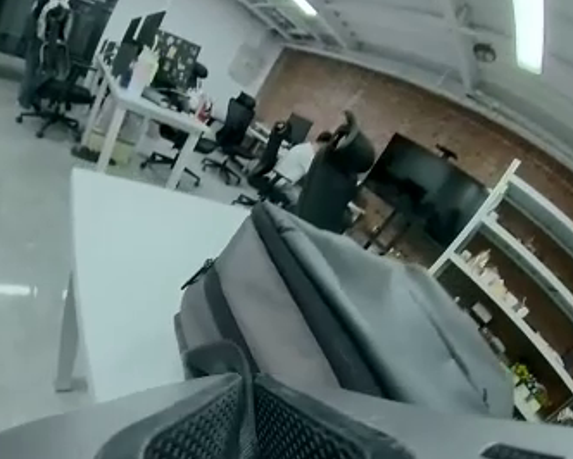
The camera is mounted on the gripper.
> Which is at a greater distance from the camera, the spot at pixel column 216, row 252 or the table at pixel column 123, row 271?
The spot at pixel column 216, row 252.
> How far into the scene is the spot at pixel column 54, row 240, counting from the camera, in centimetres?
~106.9 centimetres.
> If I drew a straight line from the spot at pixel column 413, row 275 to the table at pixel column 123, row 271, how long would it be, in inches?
~16.1 inches.
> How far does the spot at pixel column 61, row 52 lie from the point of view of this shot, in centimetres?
~171.3 centimetres.
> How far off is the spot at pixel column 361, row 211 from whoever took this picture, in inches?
~130.6 inches.
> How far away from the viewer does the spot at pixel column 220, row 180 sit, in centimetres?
~346.5 centimetres.
